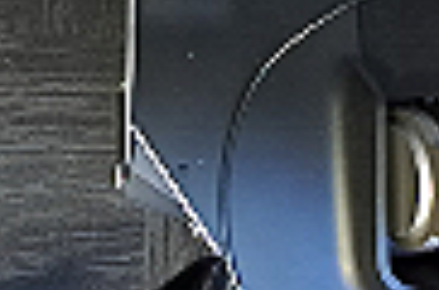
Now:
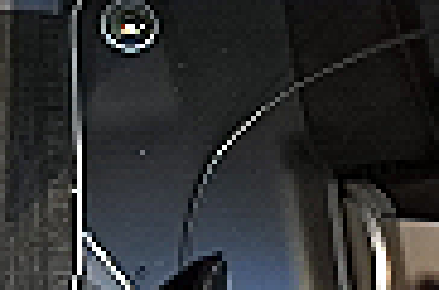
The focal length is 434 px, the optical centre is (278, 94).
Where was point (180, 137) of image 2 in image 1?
[231, 45]
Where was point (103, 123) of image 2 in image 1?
[156, 21]
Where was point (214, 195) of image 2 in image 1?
[260, 106]
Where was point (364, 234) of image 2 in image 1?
[410, 161]
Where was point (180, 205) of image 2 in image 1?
[225, 112]
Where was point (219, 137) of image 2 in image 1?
[269, 49]
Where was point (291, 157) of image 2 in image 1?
[342, 78]
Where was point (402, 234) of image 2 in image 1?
out of view
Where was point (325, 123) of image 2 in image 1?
[380, 50]
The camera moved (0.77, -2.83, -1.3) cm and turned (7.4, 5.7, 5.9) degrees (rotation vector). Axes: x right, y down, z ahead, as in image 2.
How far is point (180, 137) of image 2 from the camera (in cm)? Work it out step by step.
Match in image 1: (231, 45)
Lens distortion: small
Without the rotation = (231, 45) rotated by (-7.4, -5.7, -5.9) degrees = (185, 108)
Parallax in y = 108 - 137 = -29 px
Pixels from centre = 108 - 94 = 14 px
Depth = (focal length * move down - pixels from centre * move ahead) / parallax = (434 * (-2.83) - 14 * (-1.3)) / (-29) = (-1228.22 - (-18.2)) / (-29) = -1210.02 / (-29) = 41.7 cm
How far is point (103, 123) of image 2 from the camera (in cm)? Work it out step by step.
Match in image 1: (156, 21)
Lens distortion: small
Without the rotation = (156, 21) rotated by (-7.4, -5.7, -5.9) degrees = (105, 92)
Parallax in y = 92 - 123 = -31 px
Pixels from centre = 92 - 94 = -2 px
Depth = (focal length * move down - pixels from centre * move ahead) / parallax = (434 * (-2.83) - (-2) * (-1.3)) / (-31) = (-1228.22 - 2.6) / (-31) = -1230.82 / (-31) = 39.7 cm
